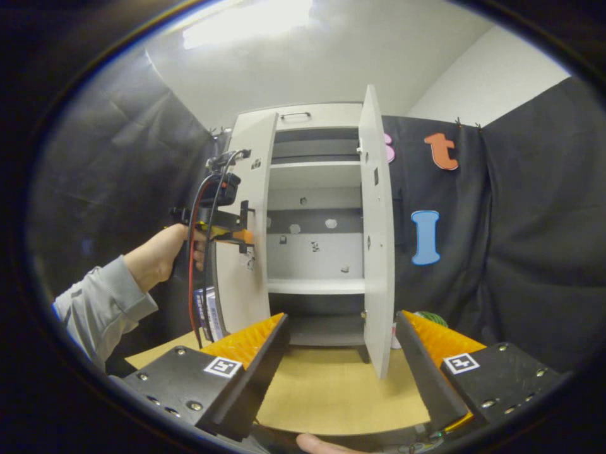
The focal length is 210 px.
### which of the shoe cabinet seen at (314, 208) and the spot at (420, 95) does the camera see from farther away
The spot at (420, 95) is farther.

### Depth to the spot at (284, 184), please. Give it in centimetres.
Somewhere near 92.8 centimetres.

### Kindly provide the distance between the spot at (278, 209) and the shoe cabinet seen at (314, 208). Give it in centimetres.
roughly 18.2 centimetres

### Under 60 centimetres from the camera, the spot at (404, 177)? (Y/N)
N

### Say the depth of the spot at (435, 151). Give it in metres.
It's 0.915 metres away.

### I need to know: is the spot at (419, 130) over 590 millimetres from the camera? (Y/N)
Y

